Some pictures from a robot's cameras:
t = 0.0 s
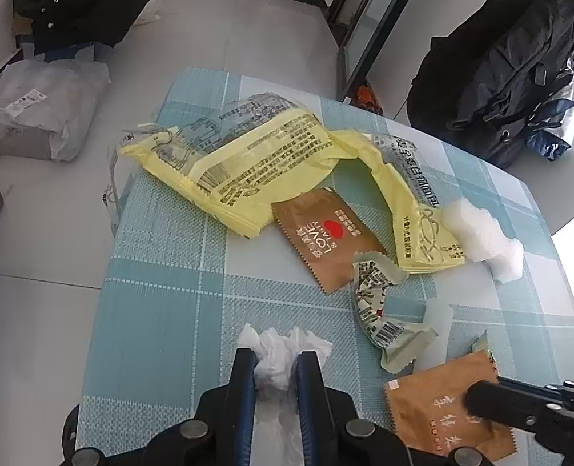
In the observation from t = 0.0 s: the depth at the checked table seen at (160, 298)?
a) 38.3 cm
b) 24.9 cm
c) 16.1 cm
c
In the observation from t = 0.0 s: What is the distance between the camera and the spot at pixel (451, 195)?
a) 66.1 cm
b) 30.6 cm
b
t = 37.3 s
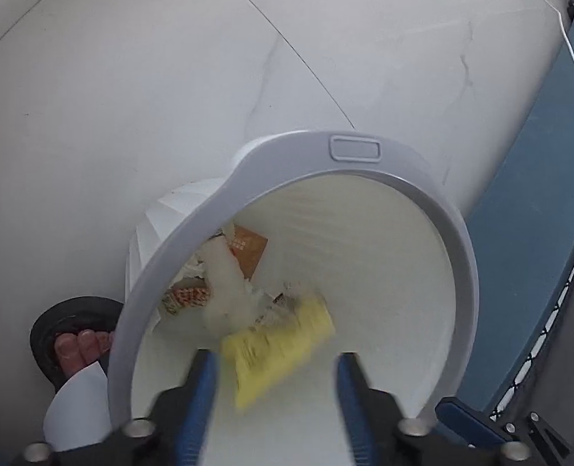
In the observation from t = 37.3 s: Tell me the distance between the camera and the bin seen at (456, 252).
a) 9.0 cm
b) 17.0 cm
b
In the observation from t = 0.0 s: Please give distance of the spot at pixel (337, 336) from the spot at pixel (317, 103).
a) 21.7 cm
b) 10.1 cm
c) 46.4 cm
a
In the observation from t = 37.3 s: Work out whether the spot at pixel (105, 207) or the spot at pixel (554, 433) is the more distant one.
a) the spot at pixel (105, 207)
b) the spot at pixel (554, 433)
a
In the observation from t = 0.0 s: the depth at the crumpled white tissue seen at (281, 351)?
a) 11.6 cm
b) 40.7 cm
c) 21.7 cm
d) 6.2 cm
a
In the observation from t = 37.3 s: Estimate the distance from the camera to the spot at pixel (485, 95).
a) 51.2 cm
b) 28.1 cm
a
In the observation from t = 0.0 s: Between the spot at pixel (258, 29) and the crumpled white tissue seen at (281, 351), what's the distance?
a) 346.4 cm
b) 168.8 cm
b
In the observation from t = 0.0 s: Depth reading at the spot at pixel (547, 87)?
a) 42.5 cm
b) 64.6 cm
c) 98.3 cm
a
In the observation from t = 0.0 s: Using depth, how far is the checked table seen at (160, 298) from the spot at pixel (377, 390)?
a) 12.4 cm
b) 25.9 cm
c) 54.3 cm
a
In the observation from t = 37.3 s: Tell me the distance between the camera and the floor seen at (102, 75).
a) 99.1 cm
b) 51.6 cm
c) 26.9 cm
c
